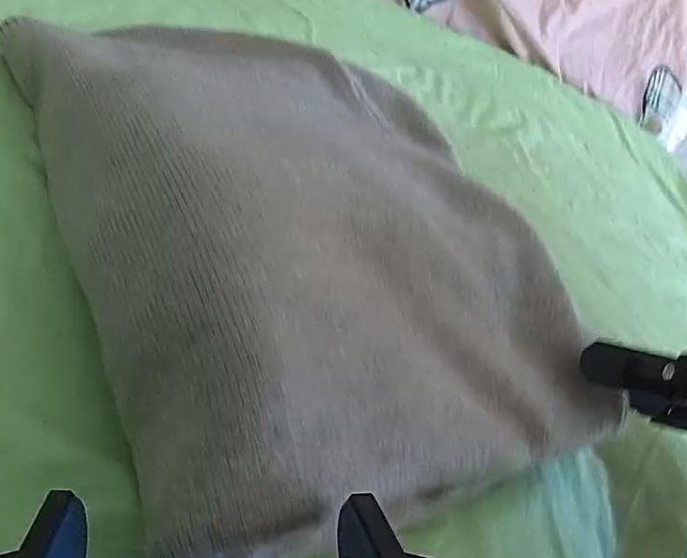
As seen in the photo, which lies farther from the camera: the spot at column 61, row 14 or the spot at column 205, row 381? Reply in plain English.
=> It would be the spot at column 61, row 14.
camera to the spot at column 197, row 539 distance pls
Reply in plain English.
=> Roughly 0.119 metres from the viewpoint.
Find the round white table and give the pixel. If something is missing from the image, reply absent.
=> absent
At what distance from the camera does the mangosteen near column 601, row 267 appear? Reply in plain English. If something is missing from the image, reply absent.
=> absent
